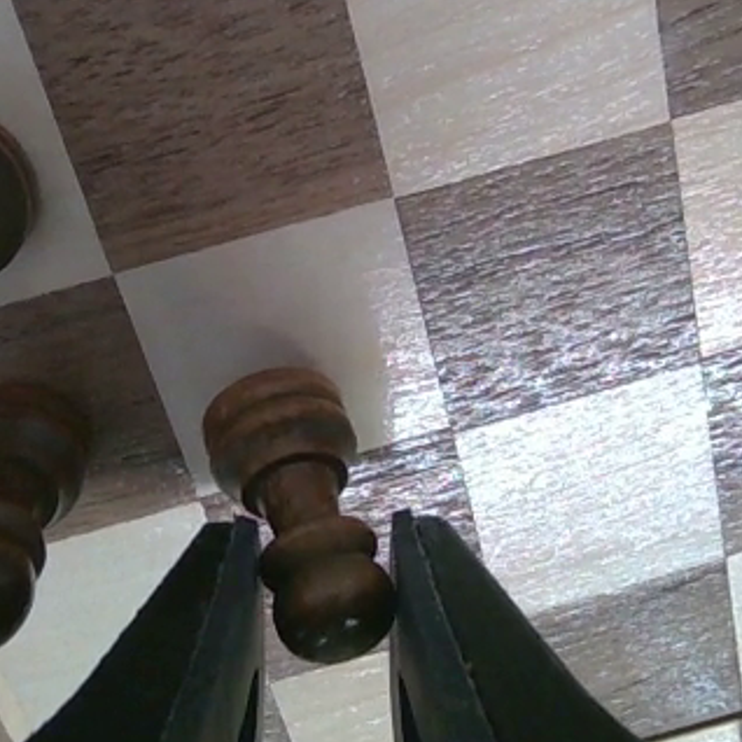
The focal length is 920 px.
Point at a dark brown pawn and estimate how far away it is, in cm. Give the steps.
Location: (278, 435)
Opposite edges: (253, 377), (363, 652)
Size in pixels = √((363 - 253)² + (652 - 377)²) = 296 px
Actual size ≈ 3.1 cm
Distance = focal length · actual size / size in pixels = 920 · 3.1 / 296 = 9.6 cm
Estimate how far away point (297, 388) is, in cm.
10.0
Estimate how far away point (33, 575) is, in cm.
8.1
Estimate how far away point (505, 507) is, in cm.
11.2
